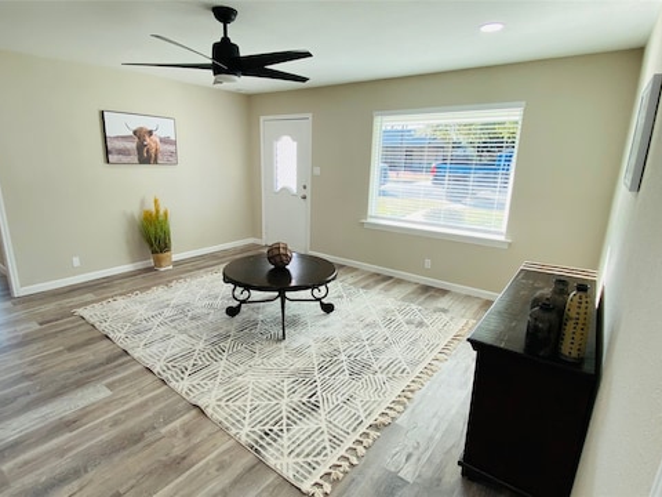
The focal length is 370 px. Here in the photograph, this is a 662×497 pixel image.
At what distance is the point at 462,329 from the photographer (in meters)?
3.33

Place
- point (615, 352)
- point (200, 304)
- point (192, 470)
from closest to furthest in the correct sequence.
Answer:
point (615, 352)
point (192, 470)
point (200, 304)

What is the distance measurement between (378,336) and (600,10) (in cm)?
264

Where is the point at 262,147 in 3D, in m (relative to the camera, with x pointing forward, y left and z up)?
(5.71, 1.07, 1.58)

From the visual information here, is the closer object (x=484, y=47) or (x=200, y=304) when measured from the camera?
(x=484, y=47)

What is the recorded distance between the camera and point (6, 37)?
9.81 feet

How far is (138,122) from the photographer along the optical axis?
4.41 m

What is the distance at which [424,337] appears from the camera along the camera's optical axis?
10.3 ft

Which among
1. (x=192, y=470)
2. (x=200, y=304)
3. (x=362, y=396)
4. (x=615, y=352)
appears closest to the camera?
(x=615, y=352)

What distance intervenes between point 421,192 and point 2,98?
4.35 m

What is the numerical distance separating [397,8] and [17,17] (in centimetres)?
261

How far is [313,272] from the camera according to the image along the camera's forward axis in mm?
3243

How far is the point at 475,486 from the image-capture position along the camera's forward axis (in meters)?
1.78

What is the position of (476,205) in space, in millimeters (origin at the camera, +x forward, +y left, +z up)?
(3974, -1548, 464)

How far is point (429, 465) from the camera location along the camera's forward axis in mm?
1889

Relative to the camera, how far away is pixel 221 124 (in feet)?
17.7

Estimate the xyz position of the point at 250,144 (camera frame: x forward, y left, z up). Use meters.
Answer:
(5.85, 1.30, 1.67)

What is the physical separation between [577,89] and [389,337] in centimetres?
267

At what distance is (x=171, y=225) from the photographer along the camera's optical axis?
4997 mm

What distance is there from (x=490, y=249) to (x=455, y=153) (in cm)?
107

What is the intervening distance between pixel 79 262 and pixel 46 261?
32 cm

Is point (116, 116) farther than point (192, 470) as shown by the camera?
Yes
